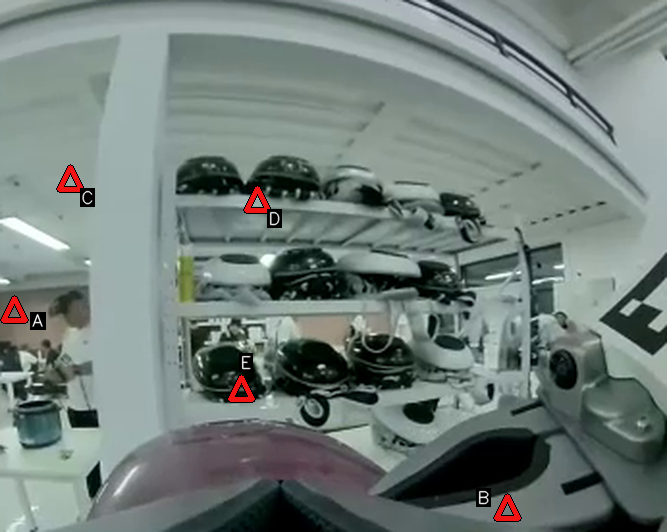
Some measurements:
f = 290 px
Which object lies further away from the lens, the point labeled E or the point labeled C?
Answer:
Probably the point labeled C.
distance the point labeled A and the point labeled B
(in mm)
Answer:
About 7202 mm, straight-line.
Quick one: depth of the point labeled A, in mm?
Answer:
3632 mm, roughly.
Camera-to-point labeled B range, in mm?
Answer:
The point labeled B sits about 80 mm away.
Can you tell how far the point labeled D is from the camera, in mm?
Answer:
1147 mm or so.
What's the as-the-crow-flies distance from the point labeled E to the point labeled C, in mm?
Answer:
They're about 2742 mm apart.
